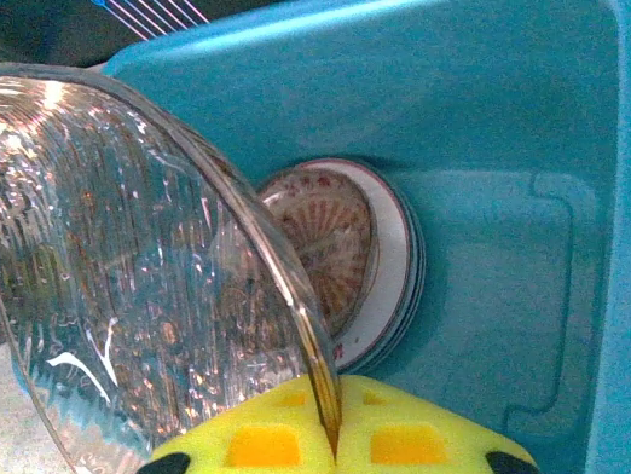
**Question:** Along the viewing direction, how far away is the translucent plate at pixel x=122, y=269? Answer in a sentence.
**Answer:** The translucent plate at pixel x=122, y=269 is at a depth of 14.3 centimetres.

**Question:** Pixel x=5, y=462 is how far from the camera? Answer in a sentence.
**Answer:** As far as I can tell, pixel x=5, y=462 is 56.7 centimetres from the camera.

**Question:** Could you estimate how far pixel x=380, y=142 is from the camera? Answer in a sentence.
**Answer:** The camera sees pixel x=380, y=142 at a depth of 33.2 centimetres.

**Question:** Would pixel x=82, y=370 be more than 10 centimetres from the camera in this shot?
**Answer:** yes

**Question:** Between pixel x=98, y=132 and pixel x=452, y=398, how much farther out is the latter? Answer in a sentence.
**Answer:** Along the optical axis, pixel x=452, y=398 is offset behind pixel x=98, y=132 by 20.6 centimetres.

